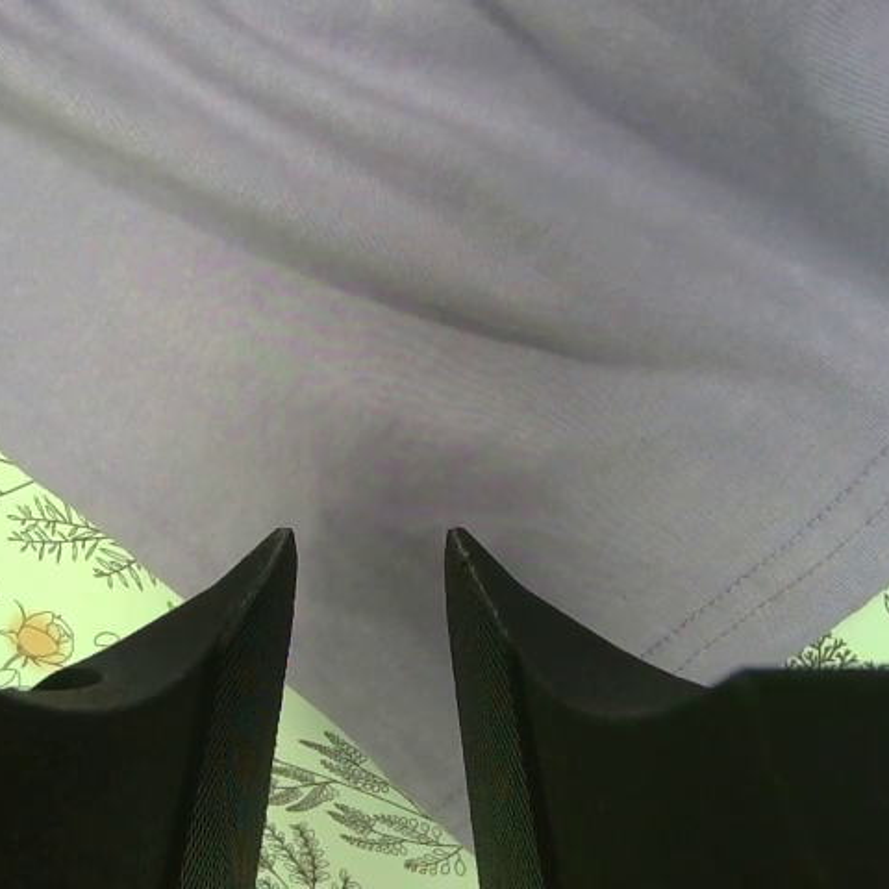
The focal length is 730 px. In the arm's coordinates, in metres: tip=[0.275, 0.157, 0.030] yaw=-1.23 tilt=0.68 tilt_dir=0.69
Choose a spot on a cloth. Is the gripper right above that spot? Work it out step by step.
Cloth: at (586, 282)
Where the gripper would land: (391, 517)
Gap right in the picture ≈ 0.040 m
Gap up in the picture ≈ 0.053 m
Picture right, in the arm's axes = (cos(yaw), sin(yaw)) = (cos(-1.23), sin(-1.23)) = (0.334, -0.942)
Picture up, in the arm's axes = (-sin(yaw), cos(yaw)) = (0.942, 0.334)
Move = gap right × picture right + gap up × picture up = 0.040 × (0.334, -0.942) + 0.053 × (0.942, 0.334) = (0.063, -0.020) m
Goal = tip + move = (0.275, 0.157) + (0.063, -0.020) = (0.338, 0.137) m
Length of the move = √(0.063² + (-0.020)²) = 0.066 m
Lined up (within 0.02 m)? 0.066 ≥ 0.02, so no
